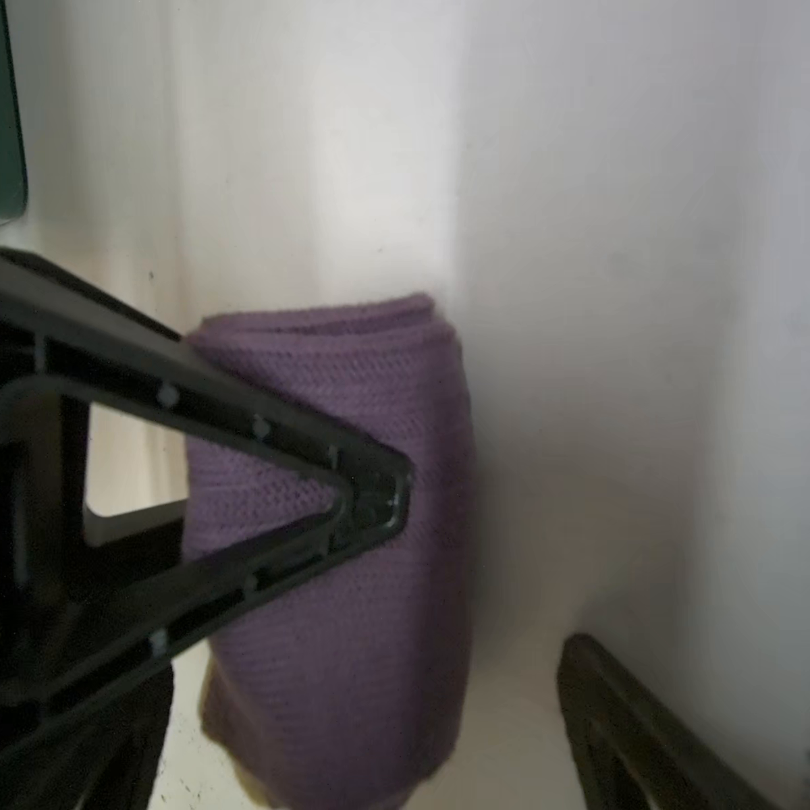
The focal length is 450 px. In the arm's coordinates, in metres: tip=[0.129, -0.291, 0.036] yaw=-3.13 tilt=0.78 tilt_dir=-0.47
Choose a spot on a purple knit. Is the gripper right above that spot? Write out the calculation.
Purple knit: at (339, 673)
Going straight down, the gripper lands at: (365, 665)
Offset right in the image ~ 0.002 m
Offset up in the image ~ 0.005 m
Image right, in the arm's axes = (cos(yaw), sin(yaw)) = (cos(-3.13), sin(-3.13)) = (-1.000, -0.012)
Image up, in the arm's axes = (-sin(yaw), cos(yaw)) = (0.012, -1.000)
Move = offset right * image right + offset up * image up = 0.002 * (-1.000, -0.012) + 0.005 * (0.012, -1.000) = (-0.002, -0.005) m
Goal = tip + move = (0.129, -0.291) + (-0.002, -0.005) = (0.127, -0.296) m
Length of the move = sqrt((-0.002)**2 + (-0.005)**2) = 0.005 m
Lined up (within 0.02 m)? 0.005 < 0.02, so yes
